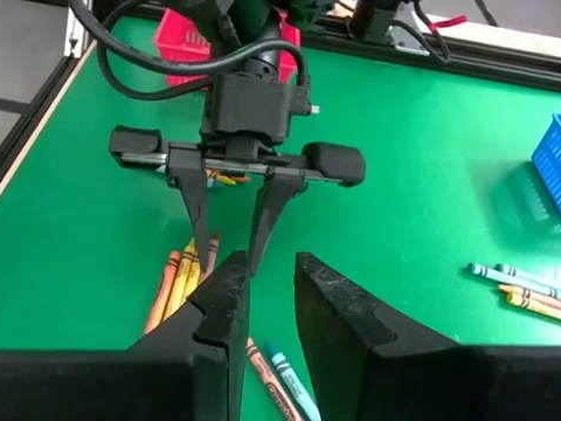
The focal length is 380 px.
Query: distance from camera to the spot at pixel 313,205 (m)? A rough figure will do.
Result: It's 0.36 m away.
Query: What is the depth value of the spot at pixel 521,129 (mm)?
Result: Around 509 mm.
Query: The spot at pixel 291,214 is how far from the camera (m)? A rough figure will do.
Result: The spot at pixel 291,214 sits about 0.35 m away.
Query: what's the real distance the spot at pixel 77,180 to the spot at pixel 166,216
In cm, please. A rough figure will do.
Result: Around 9 cm, point to point.
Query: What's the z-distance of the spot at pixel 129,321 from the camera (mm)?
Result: Around 258 mm.
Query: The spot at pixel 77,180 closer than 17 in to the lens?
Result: yes
